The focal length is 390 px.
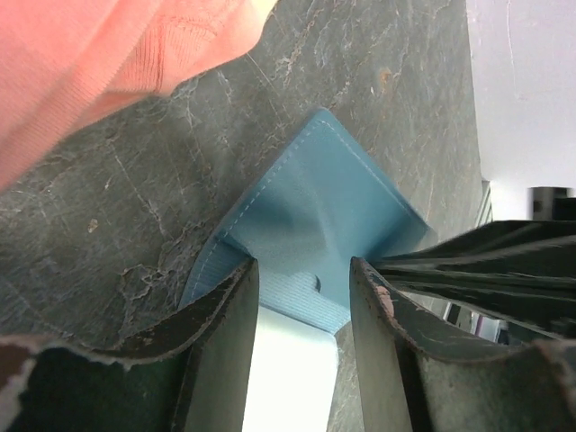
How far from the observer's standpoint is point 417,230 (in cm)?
19.9

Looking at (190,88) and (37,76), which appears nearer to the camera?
(37,76)

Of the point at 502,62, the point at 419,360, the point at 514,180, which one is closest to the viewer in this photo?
the point at 419,360

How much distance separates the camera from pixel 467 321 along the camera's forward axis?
1.469 feet

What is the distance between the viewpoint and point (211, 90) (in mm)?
139

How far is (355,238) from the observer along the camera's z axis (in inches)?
6.89

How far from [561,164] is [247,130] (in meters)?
0.521

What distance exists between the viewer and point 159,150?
0.406ft

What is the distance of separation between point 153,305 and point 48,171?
5.0cm

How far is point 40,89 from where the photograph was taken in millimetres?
65

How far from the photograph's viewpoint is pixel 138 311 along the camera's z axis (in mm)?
121

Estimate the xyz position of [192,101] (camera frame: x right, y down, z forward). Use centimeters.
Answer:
(-3.2, -3.9, 13.3)

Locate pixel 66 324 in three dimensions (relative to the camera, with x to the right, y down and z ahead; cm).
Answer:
(-5.8, 2.8, 10.4)

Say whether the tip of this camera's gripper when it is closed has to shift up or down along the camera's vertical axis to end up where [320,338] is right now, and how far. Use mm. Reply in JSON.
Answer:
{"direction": "down", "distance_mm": 41}

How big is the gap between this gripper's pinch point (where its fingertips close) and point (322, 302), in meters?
0.042

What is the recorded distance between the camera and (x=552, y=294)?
13.8 centimetres

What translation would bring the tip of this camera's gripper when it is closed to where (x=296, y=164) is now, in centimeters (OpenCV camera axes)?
(-0.2, -3.8, -0.7)

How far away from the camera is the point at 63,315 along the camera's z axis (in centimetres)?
10.4

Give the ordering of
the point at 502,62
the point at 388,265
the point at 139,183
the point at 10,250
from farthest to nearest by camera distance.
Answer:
the point at 502,62 > the point at 388,265 > the point at 139,183 > the point at 10,250

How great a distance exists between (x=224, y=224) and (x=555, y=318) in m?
0.125

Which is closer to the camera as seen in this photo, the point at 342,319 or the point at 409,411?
the point at 409,411

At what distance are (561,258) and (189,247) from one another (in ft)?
0.433

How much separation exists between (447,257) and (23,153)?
15.2cm

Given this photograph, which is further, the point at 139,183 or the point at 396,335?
the point at 139,183

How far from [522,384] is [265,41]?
0.156 meters

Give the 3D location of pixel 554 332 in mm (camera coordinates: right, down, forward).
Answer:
(97, 42, 136)

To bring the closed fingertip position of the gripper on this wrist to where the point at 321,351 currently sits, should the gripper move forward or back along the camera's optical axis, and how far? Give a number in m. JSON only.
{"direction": "forward", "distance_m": 0.038}
